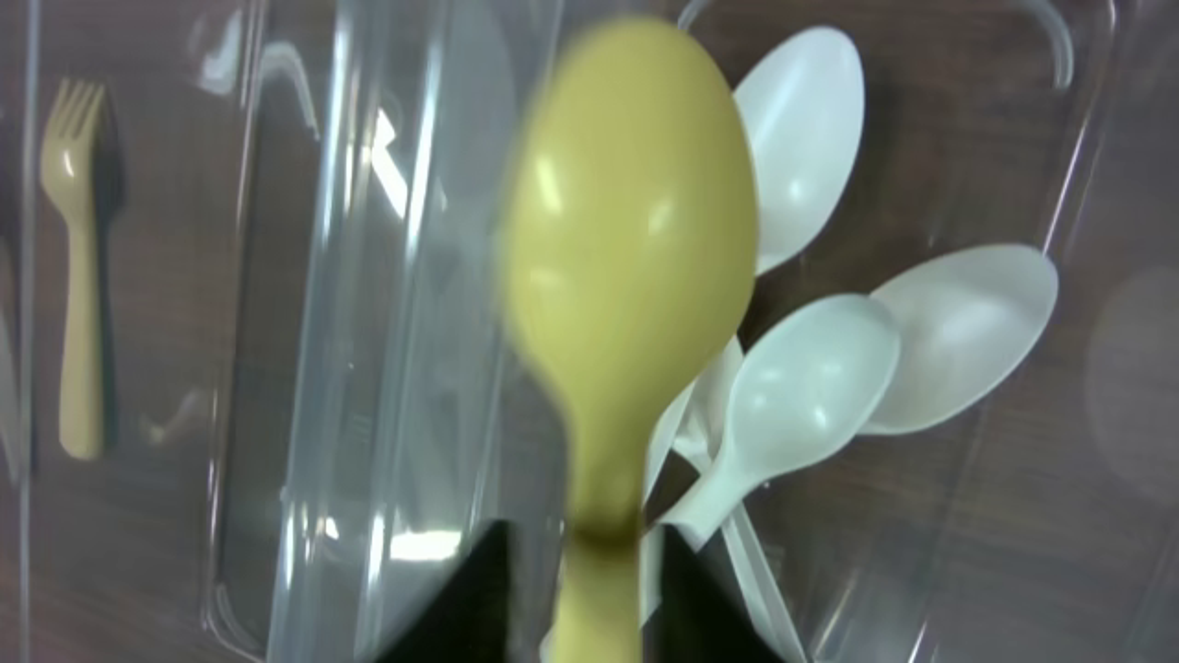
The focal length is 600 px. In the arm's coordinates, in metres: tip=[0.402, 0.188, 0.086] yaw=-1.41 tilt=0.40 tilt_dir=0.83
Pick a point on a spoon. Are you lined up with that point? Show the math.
Spoon: at (800, 93)
Going straight down, the gripper lands at: (663, 405)
Error right in the picture ≈ 0.035 m
Error up in the picture ≈ 0.086 m
Picture right, in the arm's axes = (cos(yaw), sin(yaw)) = (cos(-1.41), sin(-1.41)) = (0.160, -0.987)
Picture up, in the arm's axes = (-sin(yaw), cos(yaw)) = (0.987, 0.160)
Move = error right × picture right + error up × picture up = 0.035 × (0.160, -0.987) + 0.086 × (0.987, 0.160) = (0.090, -0.021) m
Goal = tip + move = (0.402, 0.188) + (0.090, -0.021) = (0.492, 0.167) m
Length of the move = √(0.090² + (-0.021)²) = 0.092 m
Lined up (within 0.02 m)? 0.092 ≥ 0.02, so no
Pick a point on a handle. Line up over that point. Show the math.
Handle: at (80, 415)
Going straight down, the gripper lands at: (663, 405)
Error right in the picture ≈ -0.252 m
Error up in the picture ≈ -0.023 m
Picture right, in the arm's axes = (cos(yaw), sin(yaw)) = (cos(-1.41), sin(-1.41)) = (0.160, -0.987)
Picture up, in the arm's axes = (-sin(yaw), cos(yaw)) = (0.987, 0.160)
Move = error right × picture right + error up × picture up = -0.252 × (0.160, -0.987) + (-0.023) × (0.987, 0.160) = (-0.063, 0.245) m
Goal = tip + move = (0.402, 0.188) + (-0.063, 0.245) = (0.339, 0.433) m
Length of the move = √((-0.063)² + 0.245²) = 0.253 m
Lined up to begin with (within 0.02 m)? 0.253 ≥ 0.02, so no
